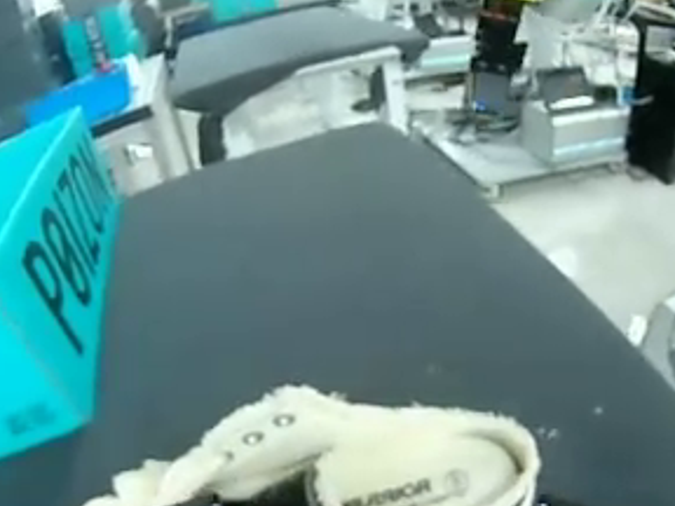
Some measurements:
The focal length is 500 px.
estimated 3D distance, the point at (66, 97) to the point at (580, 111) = 72.0 inches
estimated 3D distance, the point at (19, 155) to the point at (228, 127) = 29.4 inches
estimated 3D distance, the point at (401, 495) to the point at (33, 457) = 11.8 inches
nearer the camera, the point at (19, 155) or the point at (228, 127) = the point at (19, 155)
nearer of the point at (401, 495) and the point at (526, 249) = the point at (401, 495)
